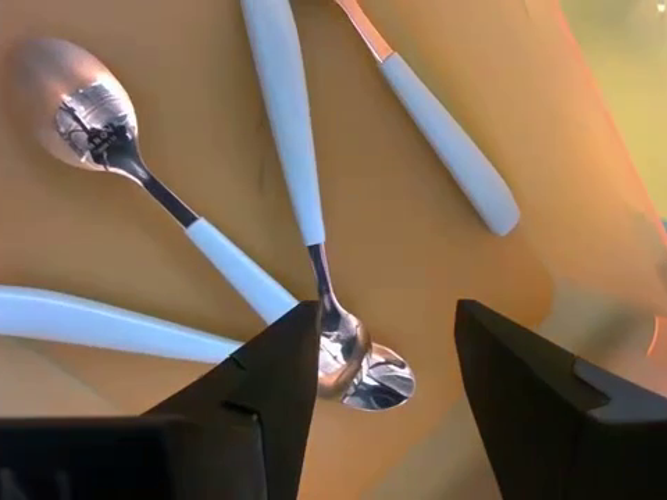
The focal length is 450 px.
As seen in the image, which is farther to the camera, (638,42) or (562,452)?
(638,42)

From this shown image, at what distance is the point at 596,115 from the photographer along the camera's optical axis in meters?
0.124

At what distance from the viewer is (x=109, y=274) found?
0.507 ft

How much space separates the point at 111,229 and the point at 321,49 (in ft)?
0.303

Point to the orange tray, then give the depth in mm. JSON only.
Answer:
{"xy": [27, 195], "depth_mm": 143}

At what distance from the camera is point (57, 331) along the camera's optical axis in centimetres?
15.0

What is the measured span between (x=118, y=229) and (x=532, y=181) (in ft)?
0.485

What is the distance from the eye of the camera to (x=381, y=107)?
6.45 inches

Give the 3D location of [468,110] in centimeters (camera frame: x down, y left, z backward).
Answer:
(-5.1, -5.0, -16.2)

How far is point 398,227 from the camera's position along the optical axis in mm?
177

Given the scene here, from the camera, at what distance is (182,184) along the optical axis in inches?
6.03

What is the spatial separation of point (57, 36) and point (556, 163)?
0.525 ft

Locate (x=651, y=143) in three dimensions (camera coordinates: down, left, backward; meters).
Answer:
(-0.039, -0.117, -0.158)

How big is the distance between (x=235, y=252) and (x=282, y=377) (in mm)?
93

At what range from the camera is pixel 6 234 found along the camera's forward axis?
14.4cm

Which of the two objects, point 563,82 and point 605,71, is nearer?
point 563,82

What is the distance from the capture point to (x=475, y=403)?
0.305ft

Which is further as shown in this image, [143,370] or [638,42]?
[143,370]
